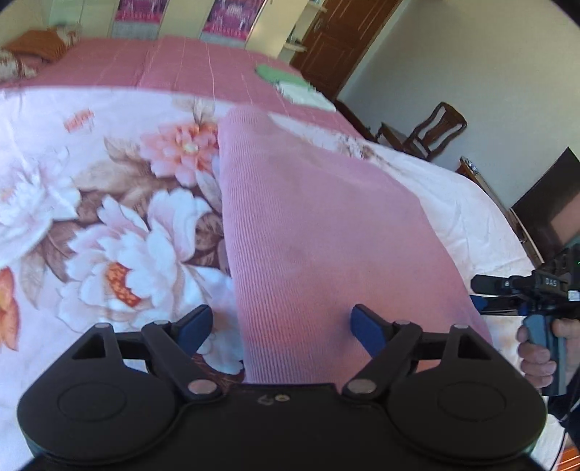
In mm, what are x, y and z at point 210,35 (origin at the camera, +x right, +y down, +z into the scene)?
(-570, -1676, 1598)

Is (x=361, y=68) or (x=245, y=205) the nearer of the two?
(x=245, y=205)

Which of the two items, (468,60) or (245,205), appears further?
(468,60)

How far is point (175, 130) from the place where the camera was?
0.236 metres

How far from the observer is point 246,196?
167 millimetres

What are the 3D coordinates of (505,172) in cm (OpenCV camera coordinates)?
(176.5, -58.9, 153.6)

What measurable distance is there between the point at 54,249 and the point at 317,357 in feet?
0.542

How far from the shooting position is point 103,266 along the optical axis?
5.33 inches

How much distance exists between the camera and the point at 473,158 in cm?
177.8

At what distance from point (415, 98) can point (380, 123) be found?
535 mm

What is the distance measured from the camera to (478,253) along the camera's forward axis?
0.400m

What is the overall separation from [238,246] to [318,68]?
3.166 m

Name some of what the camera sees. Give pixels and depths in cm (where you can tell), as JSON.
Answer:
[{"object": "pink checked sheet", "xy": [202, 69], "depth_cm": 96.0}, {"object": "floral bedspread", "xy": [108, 203], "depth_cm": 16.0}, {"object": "wooden chair", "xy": [428, 134], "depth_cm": 208.8}, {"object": "pink ribbed garment", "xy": [319, 232]}]

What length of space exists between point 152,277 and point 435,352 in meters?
0.151

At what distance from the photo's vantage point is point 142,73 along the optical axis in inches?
31.91

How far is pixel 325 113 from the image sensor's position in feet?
3.767

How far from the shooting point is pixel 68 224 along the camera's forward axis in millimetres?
136
